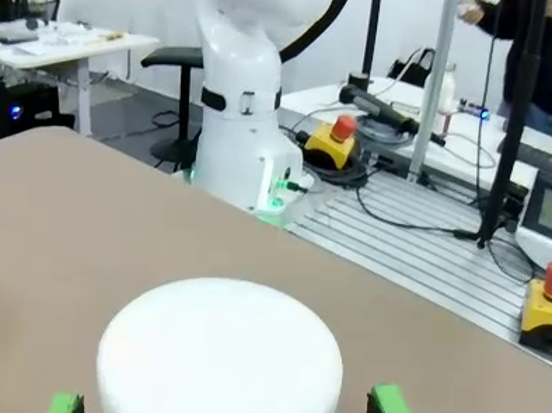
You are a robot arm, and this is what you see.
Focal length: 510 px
estimated depth of the spot at pixel <540, 346>: 57.1 centimetres
estimated depth of the spot at pixel <269, 179>: 75.4 centimetres
estimated depth of the spot at pixel <533, 307>: 56.4 centimetres
